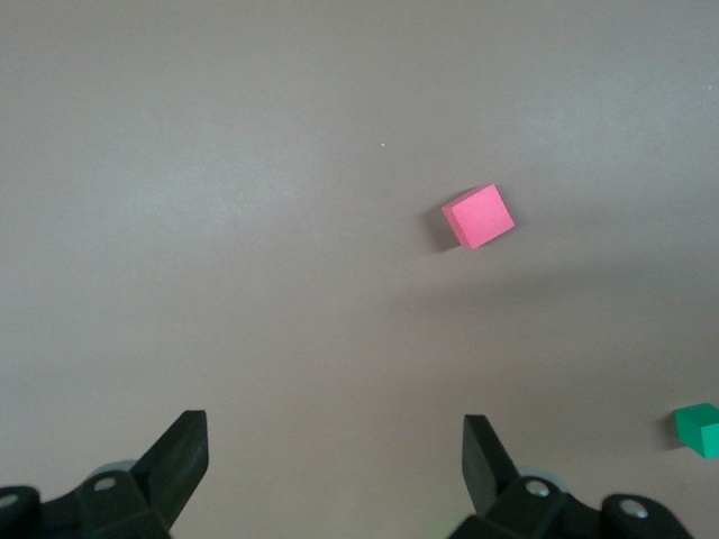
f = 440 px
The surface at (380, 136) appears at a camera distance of 57.3 cm.
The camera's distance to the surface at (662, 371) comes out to 62.9 cm.
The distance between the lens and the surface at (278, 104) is 56.6 cm.
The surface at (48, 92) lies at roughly 56.0 cm from the camera.
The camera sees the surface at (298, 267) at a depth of 60.0 cm.
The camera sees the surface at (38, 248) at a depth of 59.1 cm.
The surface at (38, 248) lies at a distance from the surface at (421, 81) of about 56.4 cm.
